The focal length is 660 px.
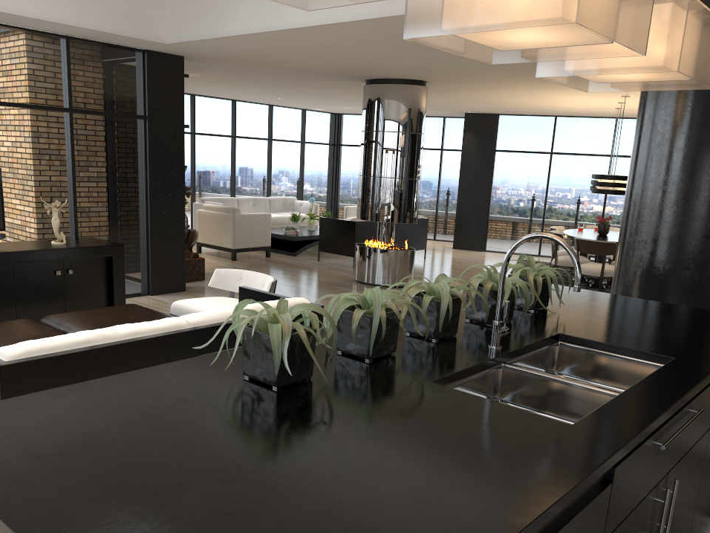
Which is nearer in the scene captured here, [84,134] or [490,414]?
[490,414]

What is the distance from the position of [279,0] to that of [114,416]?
108cm

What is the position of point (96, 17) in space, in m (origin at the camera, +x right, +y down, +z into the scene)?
(-2.41, -2.31, 6.31)

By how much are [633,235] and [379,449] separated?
3.44 metres

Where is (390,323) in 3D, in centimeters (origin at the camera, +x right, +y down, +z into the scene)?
(11, 18, 208)

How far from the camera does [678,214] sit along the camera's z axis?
163 inches

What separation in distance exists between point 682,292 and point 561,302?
59.5 inches

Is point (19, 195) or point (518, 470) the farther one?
point (19, 195)

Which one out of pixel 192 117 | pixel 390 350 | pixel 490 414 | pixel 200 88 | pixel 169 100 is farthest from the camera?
pixel 192 117

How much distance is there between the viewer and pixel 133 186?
7524 millimetres

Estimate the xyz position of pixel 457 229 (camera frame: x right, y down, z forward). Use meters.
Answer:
(2.14, -0.76, 13.79)

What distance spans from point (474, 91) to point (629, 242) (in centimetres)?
586

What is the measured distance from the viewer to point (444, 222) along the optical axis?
1517 cm

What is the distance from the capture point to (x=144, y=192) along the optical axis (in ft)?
24.9

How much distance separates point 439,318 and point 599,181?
776cm

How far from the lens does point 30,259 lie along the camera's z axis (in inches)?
234

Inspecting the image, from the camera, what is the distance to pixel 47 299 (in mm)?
6207

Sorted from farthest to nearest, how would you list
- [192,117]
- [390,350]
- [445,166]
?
[445,166]
[192,117]
[390,350]

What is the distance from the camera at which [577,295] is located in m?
3.37

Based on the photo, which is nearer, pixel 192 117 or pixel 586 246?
pixel 586 246

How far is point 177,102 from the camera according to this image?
7714 mm

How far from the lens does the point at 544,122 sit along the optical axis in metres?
13.1

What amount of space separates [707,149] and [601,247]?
16.6 ft
